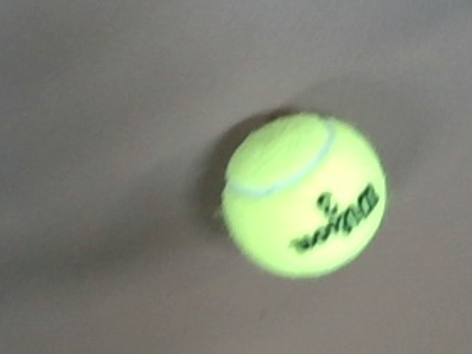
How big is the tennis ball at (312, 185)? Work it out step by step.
Physical size ≈ 6.9 cm
Opposite edges: (244, 254), (363, 135)
Size in the image = √((363 - 244)² + (254 - 135)²) = 168 px
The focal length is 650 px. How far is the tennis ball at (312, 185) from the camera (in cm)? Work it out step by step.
Depth = focal length × physical size / size in the image = 650 × 6.9 / 168 = 26.7 cm
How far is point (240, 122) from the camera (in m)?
0.30
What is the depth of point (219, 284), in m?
0.33
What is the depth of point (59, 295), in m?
0.33
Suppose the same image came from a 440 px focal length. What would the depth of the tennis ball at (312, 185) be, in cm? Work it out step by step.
Depth = focal length × physical size / size in the image = 440 × 6.9 / 168 = 18.1 cm
